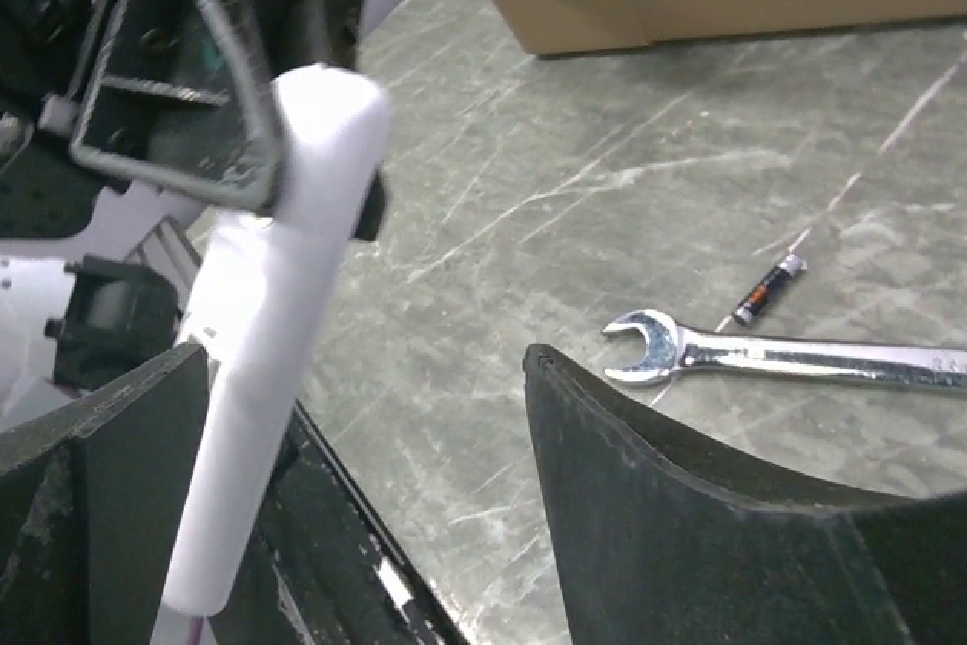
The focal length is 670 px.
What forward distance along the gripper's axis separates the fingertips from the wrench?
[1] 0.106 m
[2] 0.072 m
2
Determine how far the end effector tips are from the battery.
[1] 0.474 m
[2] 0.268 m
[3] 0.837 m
2
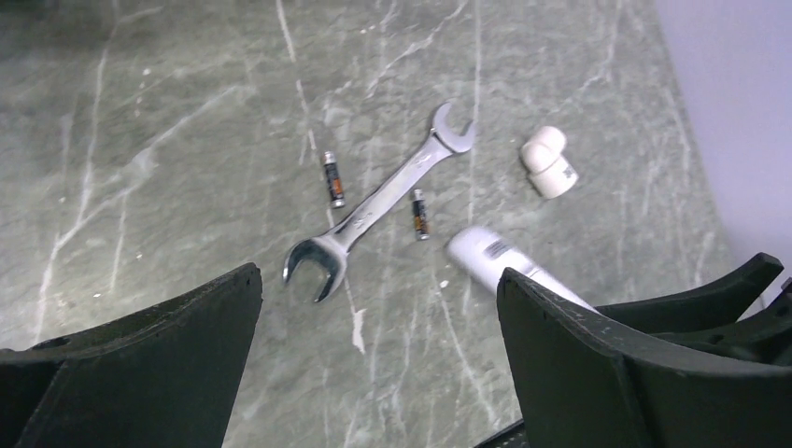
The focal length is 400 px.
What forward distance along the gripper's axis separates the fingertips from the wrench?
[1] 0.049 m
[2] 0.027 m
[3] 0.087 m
3
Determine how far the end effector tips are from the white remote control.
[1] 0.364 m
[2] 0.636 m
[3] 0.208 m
3
